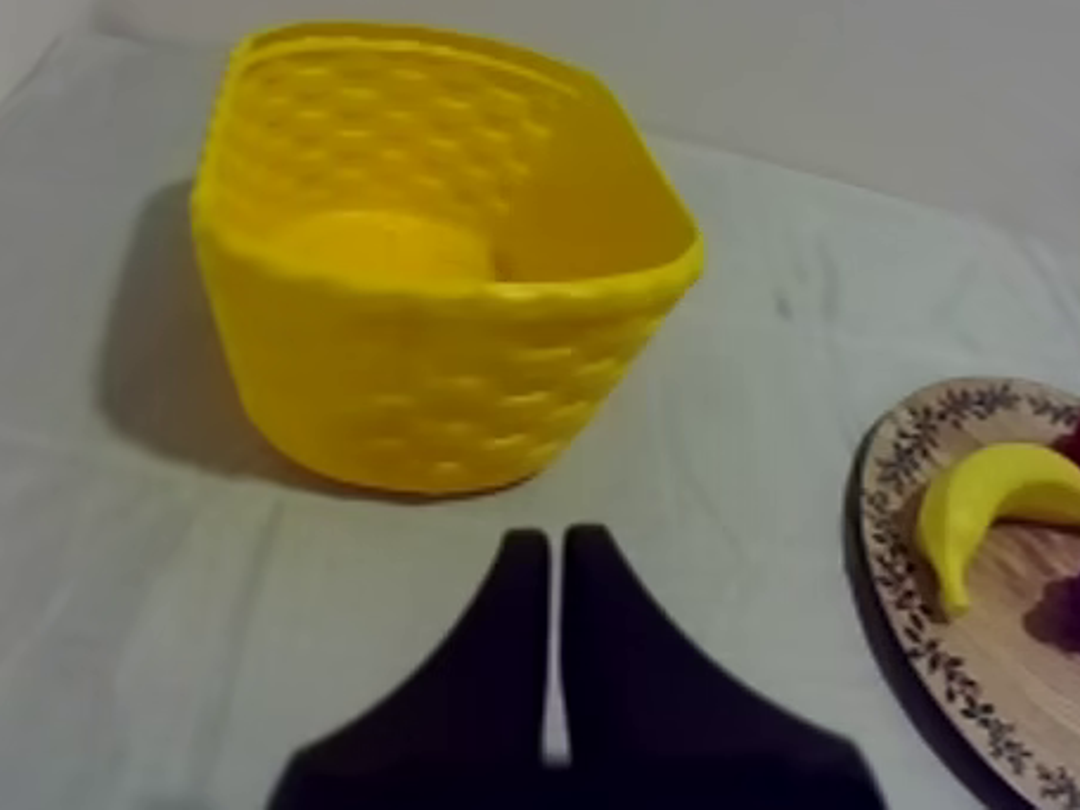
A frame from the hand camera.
<question>Were the wooden board near (1076, 725) exchanged with an item placed at the very middle of the picture, in which direction, left or right, would the wooden board near (1076, 725) be carried?</question>
<answer>left</answer>
<question>Would the part of the wooden board near (1076, 725) survive a crop that discards the left half of the image?</question>
<answer>yes</answer>
